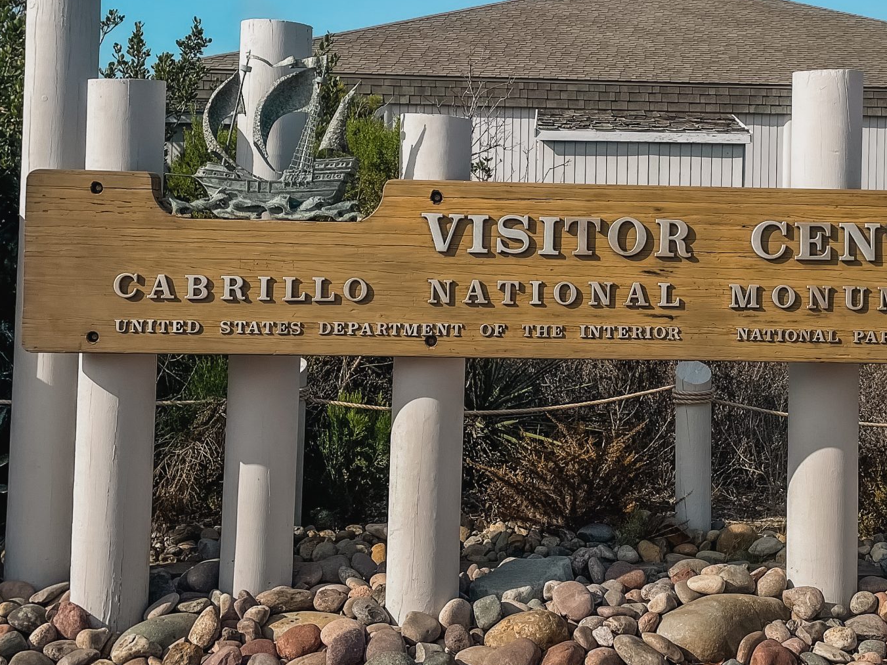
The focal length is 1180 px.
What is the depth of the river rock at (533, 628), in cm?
535.2
